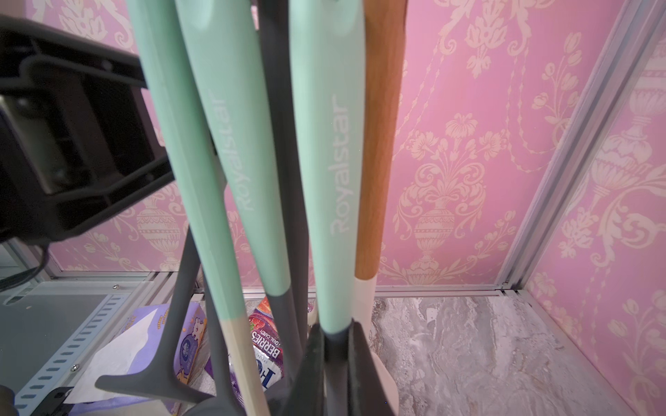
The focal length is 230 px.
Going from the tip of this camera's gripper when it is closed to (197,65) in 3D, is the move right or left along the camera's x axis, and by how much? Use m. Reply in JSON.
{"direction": "left", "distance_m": 0.030}

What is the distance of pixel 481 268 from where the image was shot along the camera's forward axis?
539 mm

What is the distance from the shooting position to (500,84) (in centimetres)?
35.9

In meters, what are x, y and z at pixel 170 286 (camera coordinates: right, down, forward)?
(-0.342, 0.160, 0.488)

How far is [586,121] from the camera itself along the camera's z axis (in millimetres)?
370

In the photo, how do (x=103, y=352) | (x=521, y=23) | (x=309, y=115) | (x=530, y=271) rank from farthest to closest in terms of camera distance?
(x=530, y=271) → (x=521, y=23) → (x=103, y=352) → (x=309, y=115)

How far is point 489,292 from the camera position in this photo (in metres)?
0.507

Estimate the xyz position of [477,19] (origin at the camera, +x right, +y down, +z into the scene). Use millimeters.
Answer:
(198, -236, 320)

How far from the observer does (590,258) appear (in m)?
0.393

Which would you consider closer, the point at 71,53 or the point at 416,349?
the point at 71,53

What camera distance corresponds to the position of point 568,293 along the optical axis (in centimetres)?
43.0

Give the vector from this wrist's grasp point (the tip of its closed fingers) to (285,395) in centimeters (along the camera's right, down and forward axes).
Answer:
(-5.2, 14.2, 15.7)

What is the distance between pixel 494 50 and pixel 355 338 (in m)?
0.425

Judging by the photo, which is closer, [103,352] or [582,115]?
[103,352]

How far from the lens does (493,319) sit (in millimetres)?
434

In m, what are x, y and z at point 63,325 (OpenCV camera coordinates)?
(-0.475, 0.199, 0.410)

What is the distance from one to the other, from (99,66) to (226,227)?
6.6 cm

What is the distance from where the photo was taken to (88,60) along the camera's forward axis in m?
0.076

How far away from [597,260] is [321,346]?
21.11 inches

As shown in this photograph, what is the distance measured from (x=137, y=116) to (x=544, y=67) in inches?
19.63

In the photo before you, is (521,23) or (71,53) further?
(521,23)

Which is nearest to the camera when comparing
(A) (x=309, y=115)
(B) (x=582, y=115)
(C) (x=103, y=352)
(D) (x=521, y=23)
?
(A) (x=309, y=115)

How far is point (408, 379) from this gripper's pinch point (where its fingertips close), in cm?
33.8

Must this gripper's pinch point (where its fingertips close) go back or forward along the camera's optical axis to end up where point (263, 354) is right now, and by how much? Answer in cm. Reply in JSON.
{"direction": "forward", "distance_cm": 24.9}

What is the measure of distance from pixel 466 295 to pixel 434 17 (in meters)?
0.475

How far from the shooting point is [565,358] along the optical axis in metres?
0.377

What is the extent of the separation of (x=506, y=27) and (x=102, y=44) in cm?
44.2
